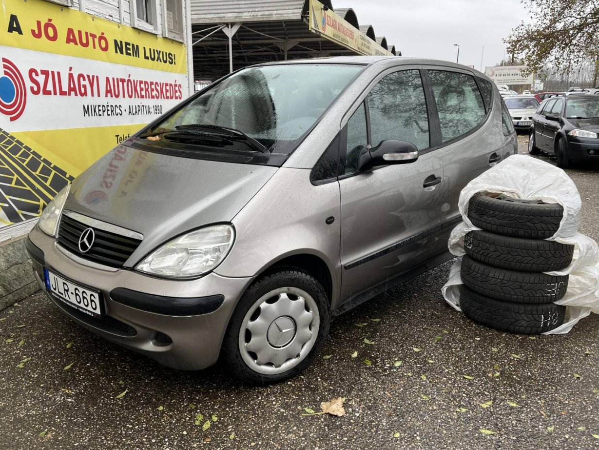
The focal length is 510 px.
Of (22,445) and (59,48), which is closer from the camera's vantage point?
(22,445)

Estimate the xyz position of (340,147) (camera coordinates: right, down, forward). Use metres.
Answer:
(0.24, -0.46, 3.02)

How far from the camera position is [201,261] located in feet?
7.97

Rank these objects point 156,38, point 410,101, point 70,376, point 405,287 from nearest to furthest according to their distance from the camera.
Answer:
1. point 70,376
2. point 410,101
3. point 405,287
4. point 156,38

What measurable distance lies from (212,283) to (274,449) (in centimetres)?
82

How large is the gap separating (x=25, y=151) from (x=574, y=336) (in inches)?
172

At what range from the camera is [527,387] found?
2.89 metres

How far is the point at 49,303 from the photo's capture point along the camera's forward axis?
386cm

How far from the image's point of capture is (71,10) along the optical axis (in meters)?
4.55

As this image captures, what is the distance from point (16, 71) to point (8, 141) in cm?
56

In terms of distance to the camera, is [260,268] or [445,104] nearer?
[260,268]

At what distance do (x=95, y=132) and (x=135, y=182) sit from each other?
244 centimetres

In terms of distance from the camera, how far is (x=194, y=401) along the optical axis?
107 inches

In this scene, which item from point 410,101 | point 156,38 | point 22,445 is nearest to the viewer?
point 22,445

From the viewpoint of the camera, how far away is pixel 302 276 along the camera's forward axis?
9.01 ft

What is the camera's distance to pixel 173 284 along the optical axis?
2379 millimetres

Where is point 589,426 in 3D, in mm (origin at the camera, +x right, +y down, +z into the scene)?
(1442, 1003, 2569)

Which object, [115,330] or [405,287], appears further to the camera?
[405,287]

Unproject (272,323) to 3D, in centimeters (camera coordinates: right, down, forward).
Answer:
(-14, 52, 267)

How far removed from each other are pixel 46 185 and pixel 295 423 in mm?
3116

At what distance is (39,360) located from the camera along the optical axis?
3.07 metres

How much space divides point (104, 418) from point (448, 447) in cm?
170

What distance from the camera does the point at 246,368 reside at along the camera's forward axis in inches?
104
